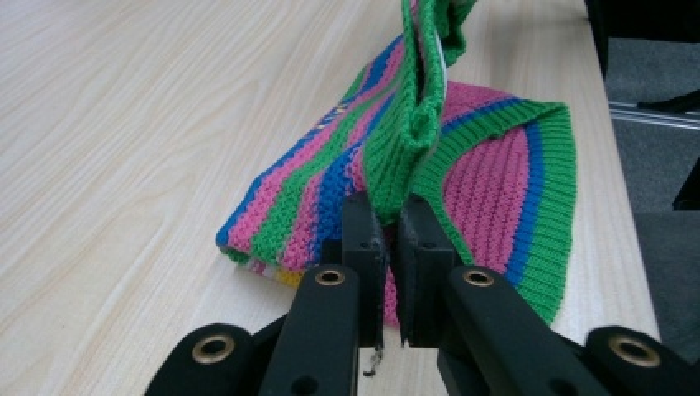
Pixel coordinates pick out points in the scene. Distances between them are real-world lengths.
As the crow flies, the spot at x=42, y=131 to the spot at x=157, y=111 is 7.9 centimetres.
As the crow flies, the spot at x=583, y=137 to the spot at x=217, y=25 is 30.5 centimetres.
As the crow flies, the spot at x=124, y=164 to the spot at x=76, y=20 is 23.8 centimetres.
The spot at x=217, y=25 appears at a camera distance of 32.1 centimetres.
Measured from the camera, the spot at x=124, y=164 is 21.8 centimetres away.
